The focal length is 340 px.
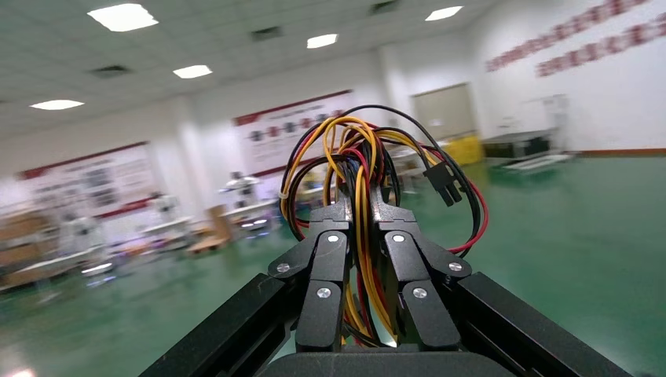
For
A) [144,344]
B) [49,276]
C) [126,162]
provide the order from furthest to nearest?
[126,162]
[49,276]
[144,344]

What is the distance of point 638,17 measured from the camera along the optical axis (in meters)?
5.462

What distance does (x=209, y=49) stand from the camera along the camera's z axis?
22.146ft

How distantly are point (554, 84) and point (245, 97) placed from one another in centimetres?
747.9

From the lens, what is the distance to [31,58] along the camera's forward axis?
5442 mm

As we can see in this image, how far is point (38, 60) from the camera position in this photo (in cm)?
552.0

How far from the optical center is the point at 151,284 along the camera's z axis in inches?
227.21

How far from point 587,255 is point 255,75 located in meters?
8.269

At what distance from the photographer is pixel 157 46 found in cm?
610.8

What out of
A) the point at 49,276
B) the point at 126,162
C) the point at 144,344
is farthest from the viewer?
the point at 126,162

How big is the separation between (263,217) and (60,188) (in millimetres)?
5202

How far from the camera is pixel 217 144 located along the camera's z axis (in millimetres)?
9319

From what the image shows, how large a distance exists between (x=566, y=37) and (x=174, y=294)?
848.8 centimetres

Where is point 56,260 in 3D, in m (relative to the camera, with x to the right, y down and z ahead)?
(-6.060, 1.483, 7.375)

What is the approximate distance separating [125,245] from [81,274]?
1.078 metres

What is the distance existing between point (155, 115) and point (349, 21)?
560.5cm

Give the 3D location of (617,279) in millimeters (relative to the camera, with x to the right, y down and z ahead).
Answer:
(2453, 757, 2948)

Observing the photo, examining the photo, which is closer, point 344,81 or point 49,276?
point 49,276

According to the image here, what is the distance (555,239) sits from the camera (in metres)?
3.996

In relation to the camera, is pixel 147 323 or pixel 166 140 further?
pixel 166 140

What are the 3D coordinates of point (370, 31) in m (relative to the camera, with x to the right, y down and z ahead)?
(0.801, -3.715, 7.861)

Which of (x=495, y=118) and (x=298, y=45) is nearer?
(x=298, y=45)

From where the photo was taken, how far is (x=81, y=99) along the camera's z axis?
7.531 meters
